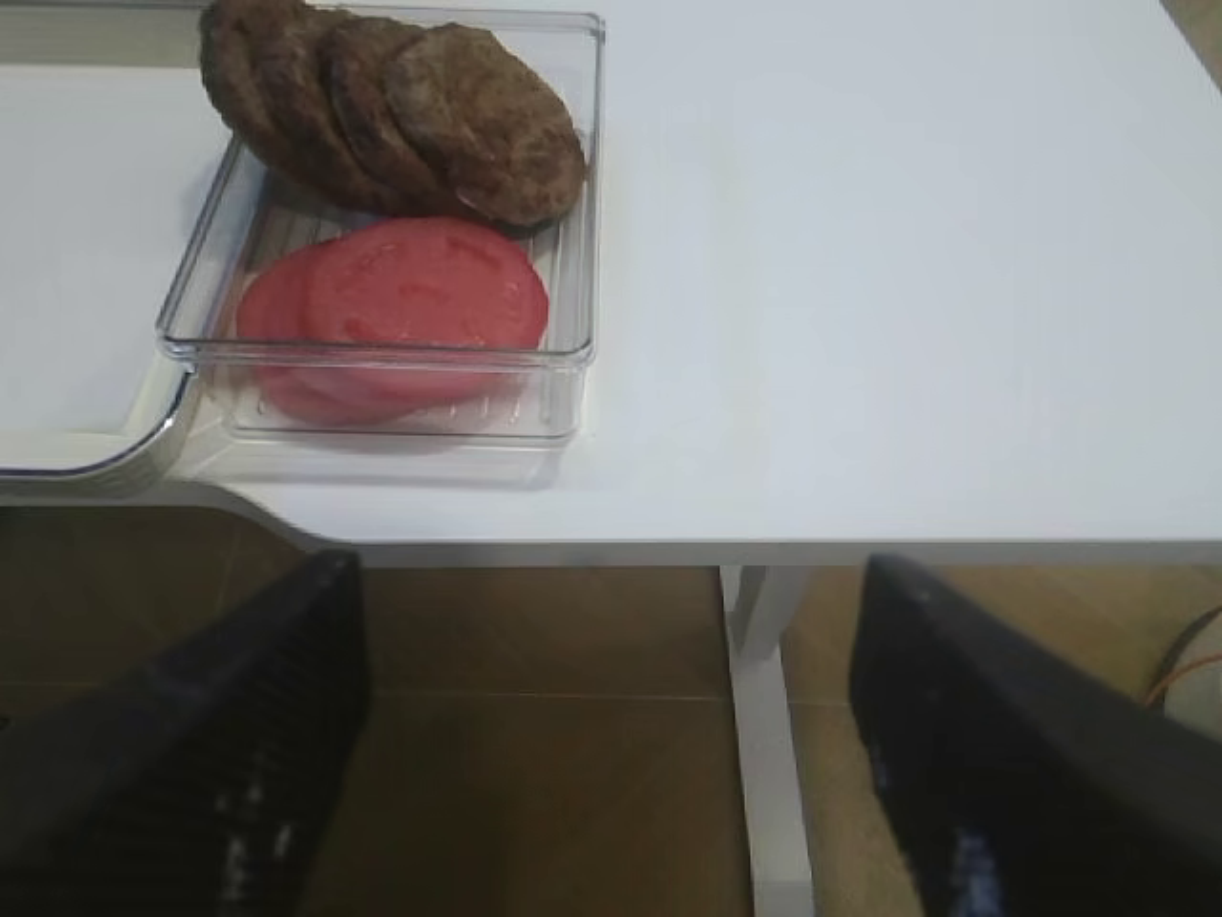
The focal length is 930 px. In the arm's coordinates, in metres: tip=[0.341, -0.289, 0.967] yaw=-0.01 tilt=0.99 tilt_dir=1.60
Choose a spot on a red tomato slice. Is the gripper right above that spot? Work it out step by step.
Red tomato slice: pixel (440, 281)
Where the gripper would land: (638, 858)
Offset right in the image ≈ -0.067 m
Offset up in the image ≈ 0.183 m
Image right, in the arm's axes = (cos(yaw), sin(yaw)) = (cos(-0.01), sin(-0.01)) = (1.000, -0.010)
Image up, in the arm's axes = (-sin(yaw), cos(yaw)) = (0.010, 1.000)
Move = offset right × image right + offset up × image up = -0.067 × (1.000, -0.010) + 0.183 × (0.010, 1.000) = (-0.065, 0.184) m
Goal = tip + move = (0.341, -0.289) + (-0.065, 0.184) = (0.276, -0.105) m
Length of the move = √((-0.065)² + 0.184²) = 0.195 m
Lined up (within 0.02 m)? 0.195 ≥ 0.02, so no
